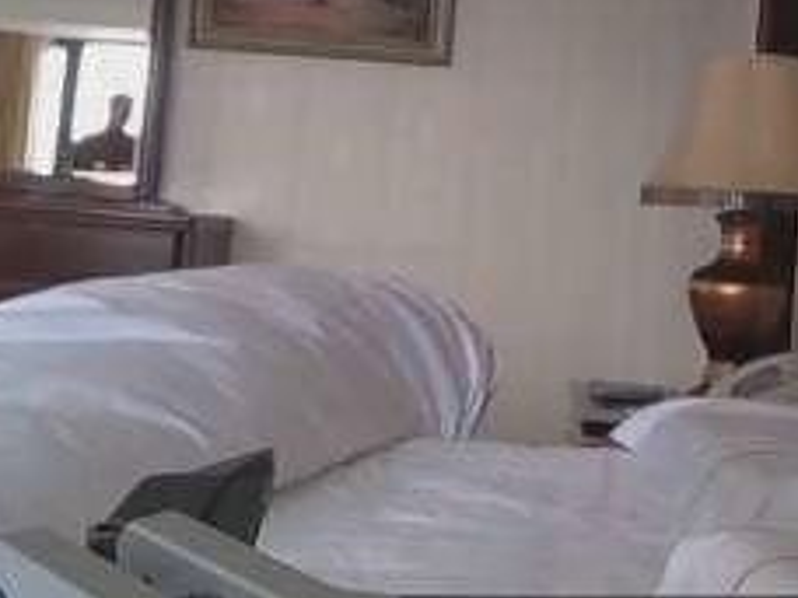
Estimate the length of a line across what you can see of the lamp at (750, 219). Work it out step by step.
Real size ≈ 55.6 cm
Edges: (703, 74), (785, 327)
Size in the image = √((785 − 703)² + (327 − 74)²) = 266 px
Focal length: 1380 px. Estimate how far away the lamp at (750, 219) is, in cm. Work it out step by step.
Distance = focal length × real size / size in the image = 1380 × 55.6 / 266 = 288.5 cm
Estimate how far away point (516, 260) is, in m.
4.18
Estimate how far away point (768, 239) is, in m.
3.18
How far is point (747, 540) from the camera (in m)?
1.19
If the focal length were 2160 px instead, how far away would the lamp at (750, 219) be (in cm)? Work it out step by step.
Distance = focal length × real size / size in the image = 2160 × 55.6 / 266 = 451.5 cm
